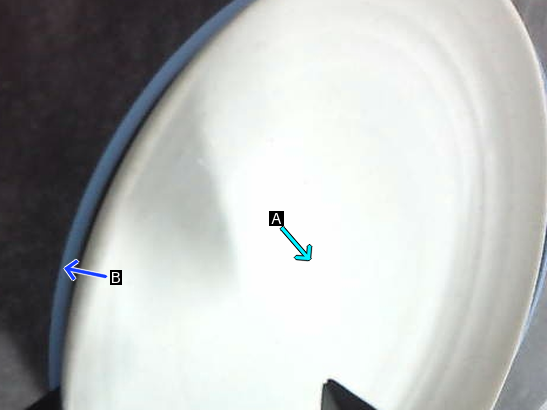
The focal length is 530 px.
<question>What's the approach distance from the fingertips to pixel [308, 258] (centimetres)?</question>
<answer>Something like 5.3 centimetres.</answer>
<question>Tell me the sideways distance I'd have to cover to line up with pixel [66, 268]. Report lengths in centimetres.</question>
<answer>Roughly 3.6 centimetres left.</answer>
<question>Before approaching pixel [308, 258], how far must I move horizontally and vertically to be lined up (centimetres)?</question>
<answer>About 3.3 centimetres right and 1.6 centimetres up.</answer>
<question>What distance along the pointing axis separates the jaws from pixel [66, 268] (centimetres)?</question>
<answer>Pixel [66, 268] is 2.7 centimetres ahead.</answer>
